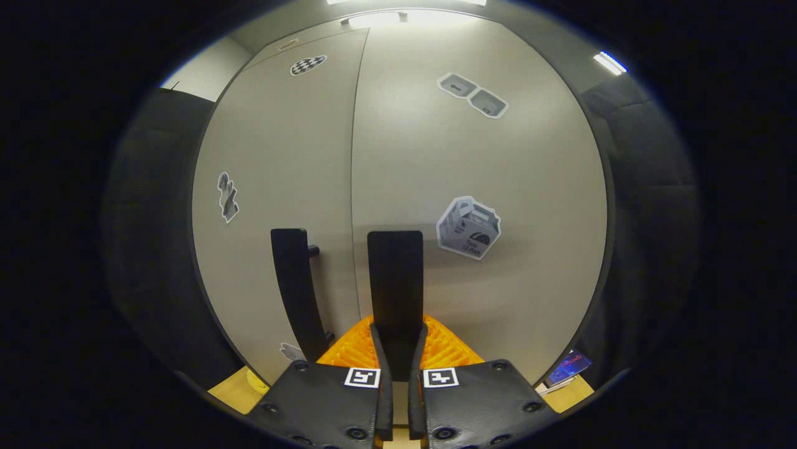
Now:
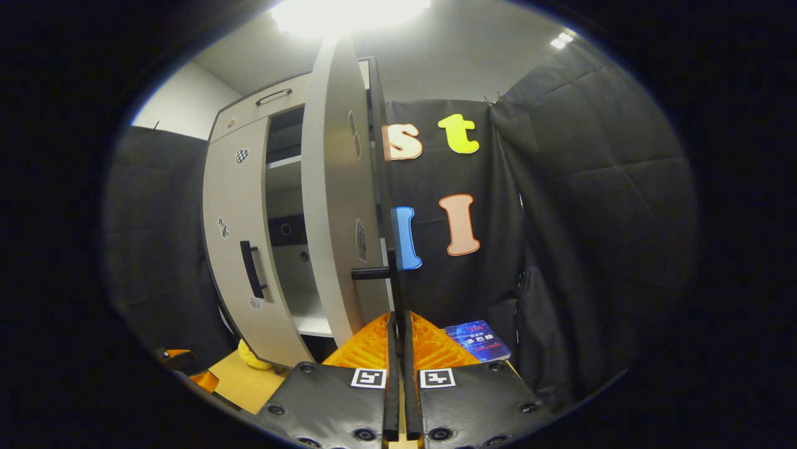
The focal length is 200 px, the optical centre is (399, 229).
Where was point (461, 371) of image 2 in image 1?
on the gripper
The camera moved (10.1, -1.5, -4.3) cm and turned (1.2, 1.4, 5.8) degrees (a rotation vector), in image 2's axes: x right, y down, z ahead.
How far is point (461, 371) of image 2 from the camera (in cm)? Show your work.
In image 1: it moves with the camera, so can't triangulate
Estimated depth ~ 6.3 cm
